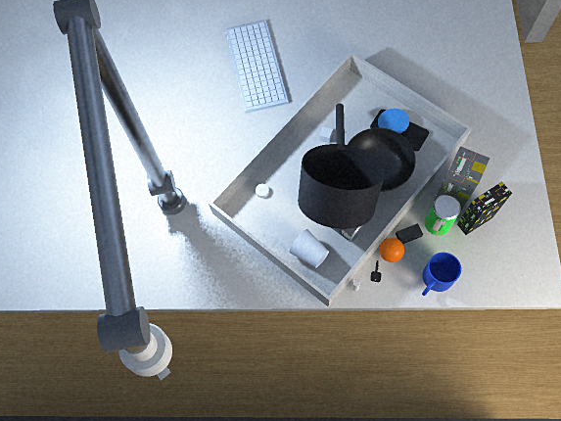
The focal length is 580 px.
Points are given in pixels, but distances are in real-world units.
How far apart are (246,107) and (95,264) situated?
60.9cm

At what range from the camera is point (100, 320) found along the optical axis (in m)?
0.805

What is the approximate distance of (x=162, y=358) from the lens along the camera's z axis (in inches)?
36.30

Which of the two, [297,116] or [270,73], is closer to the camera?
[297,116]

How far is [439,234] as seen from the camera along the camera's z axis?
1.494 metres

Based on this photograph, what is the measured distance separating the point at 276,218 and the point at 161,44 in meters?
0.689

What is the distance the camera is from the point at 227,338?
2.104 m

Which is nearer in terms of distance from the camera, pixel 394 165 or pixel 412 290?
pixel 412 290

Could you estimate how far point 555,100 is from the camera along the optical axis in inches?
94.51

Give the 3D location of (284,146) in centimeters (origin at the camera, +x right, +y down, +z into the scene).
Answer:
(1.1, -18.0, 162.4)

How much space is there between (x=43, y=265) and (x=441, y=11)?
1374 millimetres

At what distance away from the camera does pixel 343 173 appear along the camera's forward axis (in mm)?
1508

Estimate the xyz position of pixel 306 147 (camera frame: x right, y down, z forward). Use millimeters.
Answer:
(74, -177, 1619)

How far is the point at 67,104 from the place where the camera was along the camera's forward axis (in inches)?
67.73

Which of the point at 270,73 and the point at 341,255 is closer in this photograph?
the point at 341,255

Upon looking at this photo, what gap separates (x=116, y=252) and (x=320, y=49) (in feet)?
3.671

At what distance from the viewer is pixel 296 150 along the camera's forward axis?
1.618 metres
